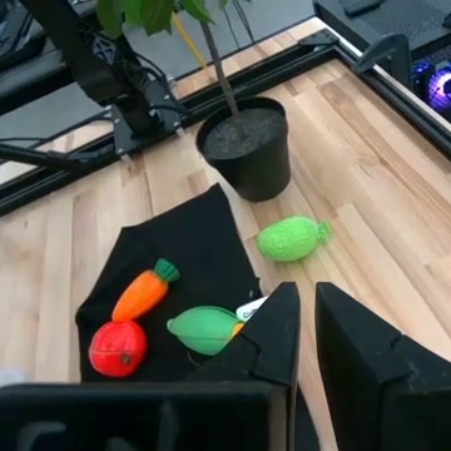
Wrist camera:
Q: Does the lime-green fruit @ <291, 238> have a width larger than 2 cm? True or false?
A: True.
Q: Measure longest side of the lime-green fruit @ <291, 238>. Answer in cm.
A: About 8.4 cm.
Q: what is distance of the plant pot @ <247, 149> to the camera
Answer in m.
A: The plant pot @ <247, 149> sits about 0.486 m away.
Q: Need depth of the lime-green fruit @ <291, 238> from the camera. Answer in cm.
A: Roughly 45.4 cm from the viewpoint.
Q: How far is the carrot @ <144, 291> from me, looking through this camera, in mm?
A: 475 mm or so.
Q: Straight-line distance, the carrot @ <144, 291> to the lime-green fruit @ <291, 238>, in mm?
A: I'd say 181 mm.
